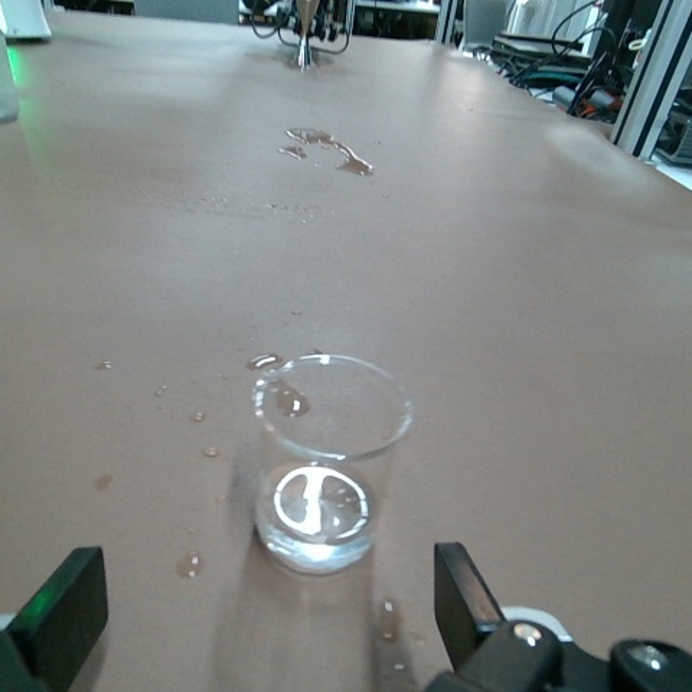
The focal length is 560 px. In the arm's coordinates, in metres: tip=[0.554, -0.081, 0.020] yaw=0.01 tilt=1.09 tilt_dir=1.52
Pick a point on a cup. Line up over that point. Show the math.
Cup: pixel (339, 475)
Going straight down, the gripper lands at: (265, 616)
Error right in the picture ~ 0.025 m
Error up in the picture ~ 0.047 m
Picture right, in the arm's axes = (cos(yaw), sin(yaw)) = (cos(0.01), sin(0.01)) = (1.000, 0.010)
Picture up, in the arm's axes = (-sin(yaw), cos(yaw)) = (-0.010, 1.000)
Move = error right * picture right + error up * picture up = 0.025 * (1.000, 0.010) + 0.047 * (-0.010, 1.000) = (0.025, 0.047) m
New position = tip + move = (0.554, -0.081) + (0.025, 0.047) = (0.579, -0.034) m
Length of the move = sqrt(0.025**2 + 0.047**2) = 0.053 m
Lined up before moving (within 0.02 m)? 0.053 >= 0.02, so no
